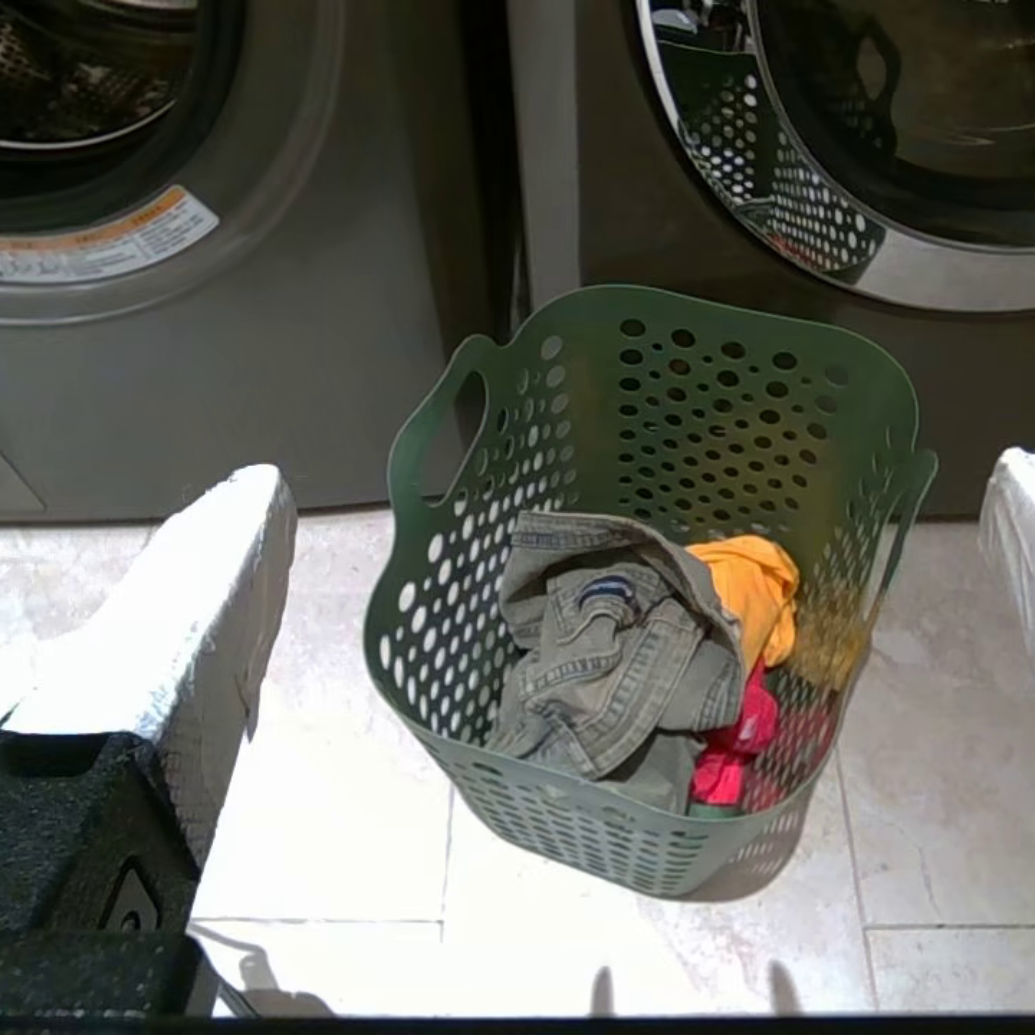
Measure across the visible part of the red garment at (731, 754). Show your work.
True span ~ 11.2 cm
Edges: (706, 802), (766, 689)
Span in the image = sqrt((766 - 706)**2 + (802 - 689)**2) = 128 px
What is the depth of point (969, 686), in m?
0.85
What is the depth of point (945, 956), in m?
0.72
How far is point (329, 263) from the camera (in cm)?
71.0
